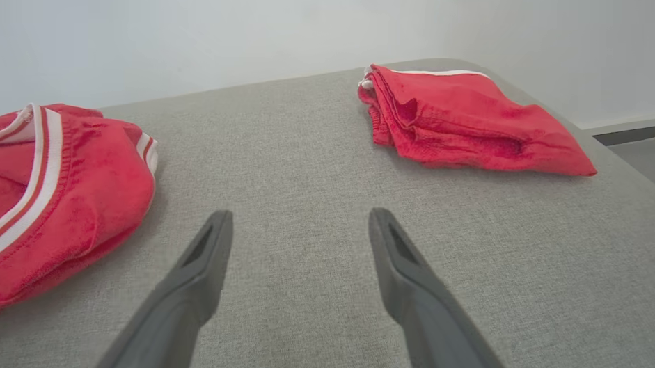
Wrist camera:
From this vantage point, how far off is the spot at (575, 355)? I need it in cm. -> about 18.5cm
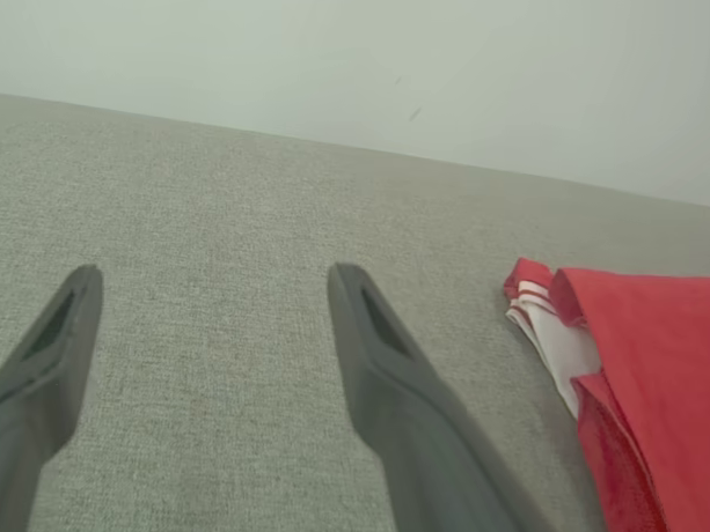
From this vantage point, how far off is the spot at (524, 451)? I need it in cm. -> about 25.9cm
